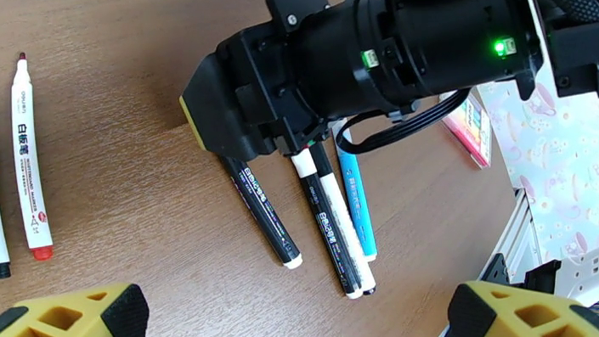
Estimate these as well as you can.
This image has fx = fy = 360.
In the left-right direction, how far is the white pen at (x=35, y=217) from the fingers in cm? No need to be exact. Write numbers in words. fifteen centimetres to the left
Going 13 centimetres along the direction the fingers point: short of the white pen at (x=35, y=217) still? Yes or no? no
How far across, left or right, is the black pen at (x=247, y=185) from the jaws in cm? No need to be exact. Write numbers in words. four centimetres to the left
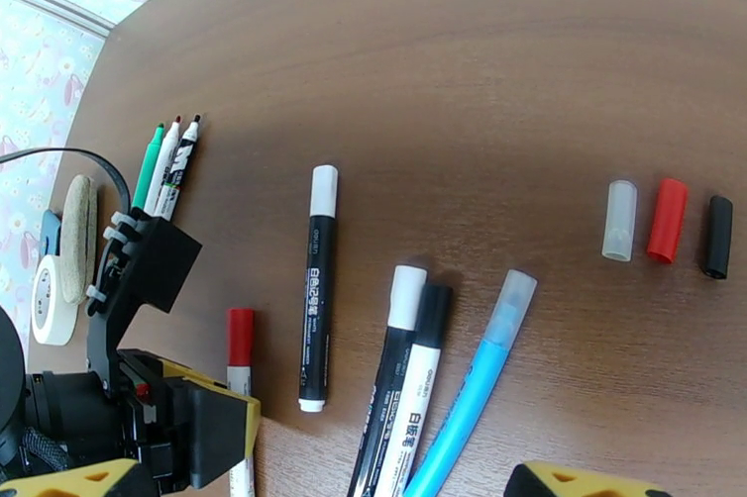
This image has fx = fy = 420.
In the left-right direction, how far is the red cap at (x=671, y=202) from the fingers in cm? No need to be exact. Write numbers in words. fifteen centimetres to the right
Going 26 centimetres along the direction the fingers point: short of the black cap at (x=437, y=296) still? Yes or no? no
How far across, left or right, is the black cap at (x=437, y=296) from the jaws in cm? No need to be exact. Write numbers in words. five centimetres to the right
